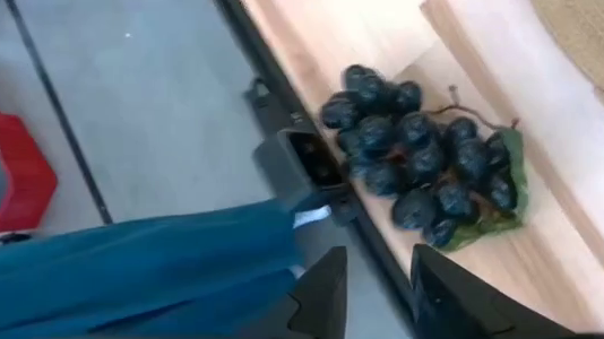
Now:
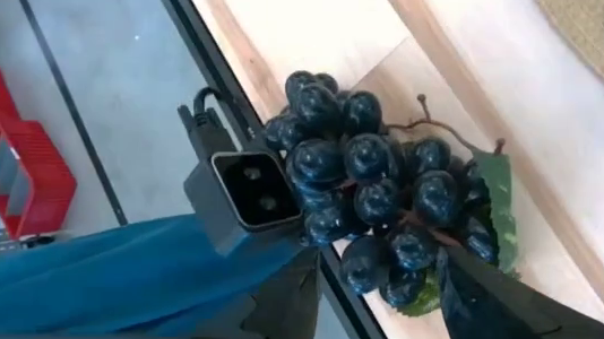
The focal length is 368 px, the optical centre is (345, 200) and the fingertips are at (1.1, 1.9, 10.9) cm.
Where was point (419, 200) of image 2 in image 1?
[456, 162]
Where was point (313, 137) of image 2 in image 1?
[370, 115]
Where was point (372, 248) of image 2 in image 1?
[422, 198]
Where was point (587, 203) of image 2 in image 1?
[576, 173]
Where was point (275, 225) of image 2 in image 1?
[329, 189]
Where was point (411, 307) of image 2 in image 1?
[445, 246]
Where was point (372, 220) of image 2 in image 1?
[422, 176]
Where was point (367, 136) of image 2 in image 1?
[417, 113]
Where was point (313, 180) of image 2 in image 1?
[370, 147]
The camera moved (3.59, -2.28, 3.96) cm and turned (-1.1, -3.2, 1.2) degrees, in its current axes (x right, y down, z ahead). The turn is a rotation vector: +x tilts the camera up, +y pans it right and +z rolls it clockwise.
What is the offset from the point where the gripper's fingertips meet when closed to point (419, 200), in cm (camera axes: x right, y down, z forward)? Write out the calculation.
Match in image 1: (456, 162)
Lens distortion: small
Corrected for the turn = (456, 162) rotated by (1.1, 3.2, -1.2) degrees = (478, 151)
Parallax in x = 478 - 419 = 59 px
Pixels from centre = 478 - 345 = 133 px
Depth = (focal length * move right - pixels from centre * move ahead) / parallax = (368 * 3.59 - 133 * 3.96) / 59 = (1321.12 - 526.68) / 59 = 794.44 / 59 = 13.5 cm
Right of the camera = (x - centre x) * depth / focal length = (419 - 345) * 13.5 / 368 = 2.7 cm
Down from the camera = (y - centre y) * depth / focal length = (200 - 200) * 13.5 / 368 = 0.0 cm
From the fingertips = (right, down, depth) - fingertips = (2.7, 0.0, 13.5) - (1.1, 1.9, 10.9) = (1.6, -1.9, 2.6) cm
Between the fingers? no
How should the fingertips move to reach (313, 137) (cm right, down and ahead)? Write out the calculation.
Match in image 1: (370, 115)
Lens distortion: small
Corrected for the turn = (370, 115) rotated by (1.1, 3.2, -1.2) degrees = (389, 106)
Parallax in x = 389 - 313 = 76 px
Pixels from centre = 389 - 345 = 44 px
Depth = (focal length * move right - pixels from centre * move ahead) / parallax = (368 * 3.59 - 44 * 3.96) / 76 = (1321.12 - 174.24) / 76 = 1146.88 / 76 = 15.1 cm
Right of the camera = (x - centre x) * depth / focal length = (313 - 345) * 15.1 / 368 = -1.3 cm
Down from the camera = (y - centre y) * depth / focal length = (137 - 200) * 15.1 / 368 = -2.6 cm
From the fingertips = (right, down, depth) - fingertips = (-1.3, -2.6, 15.1) - (1.1, 1.9, 10.9) = (-2.4, -4.5, 4.2) cm
Between the fingers? no
